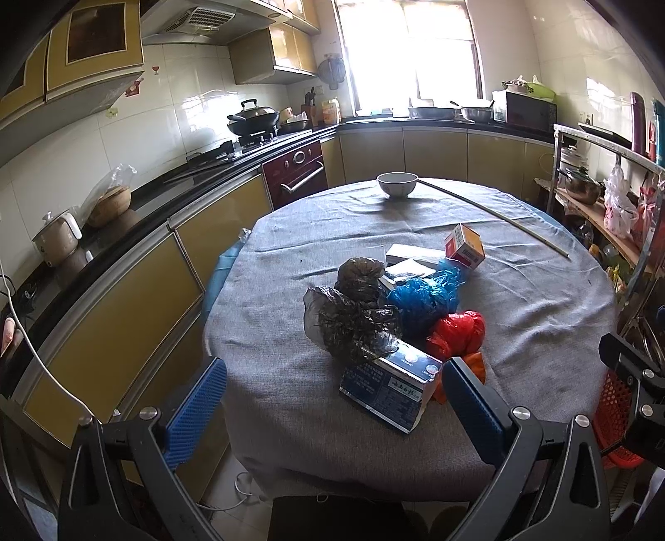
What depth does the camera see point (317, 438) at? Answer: 22.8 cm
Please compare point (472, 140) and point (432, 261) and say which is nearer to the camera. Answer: point (432, 261)
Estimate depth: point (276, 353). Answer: 32.6 cm
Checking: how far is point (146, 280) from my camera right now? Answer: 45.4 cm
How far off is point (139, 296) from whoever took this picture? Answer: 43.7 cm
